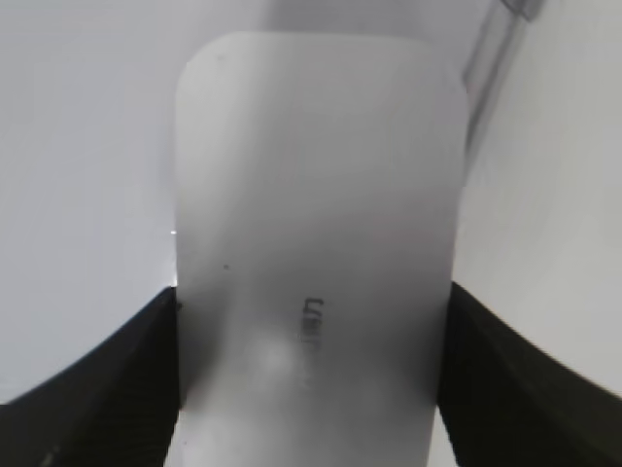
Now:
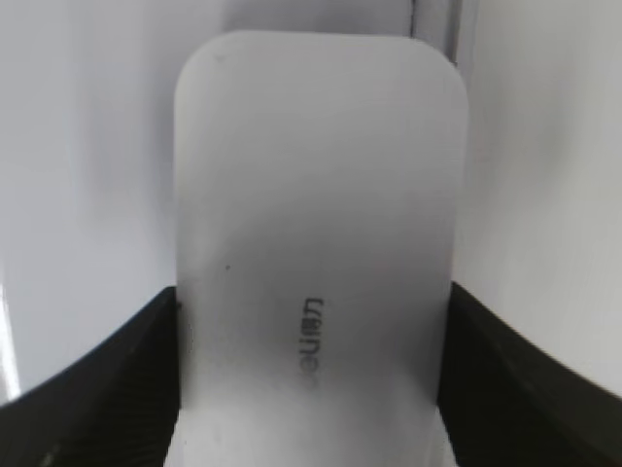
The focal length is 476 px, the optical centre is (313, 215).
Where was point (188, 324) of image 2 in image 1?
moved
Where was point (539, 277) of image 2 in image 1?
hidden
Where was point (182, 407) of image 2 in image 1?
moved
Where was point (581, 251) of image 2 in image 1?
hidden
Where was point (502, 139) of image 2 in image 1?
[466, 243]
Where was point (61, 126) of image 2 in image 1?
[163, 163]
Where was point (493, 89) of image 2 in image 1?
[466, 208]
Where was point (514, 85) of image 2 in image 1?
[480, 209]
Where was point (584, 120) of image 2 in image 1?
[522, 243]
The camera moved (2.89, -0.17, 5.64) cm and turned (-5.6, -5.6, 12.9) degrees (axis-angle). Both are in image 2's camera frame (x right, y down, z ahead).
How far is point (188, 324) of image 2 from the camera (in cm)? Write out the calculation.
Same point in image 1: it moved, so can't triangulate
Depth ≈ 10.4 cm
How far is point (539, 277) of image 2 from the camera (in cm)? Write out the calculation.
Same point in image 1: hidden, so can't triangulate
Depth ≈ 16.7 cm
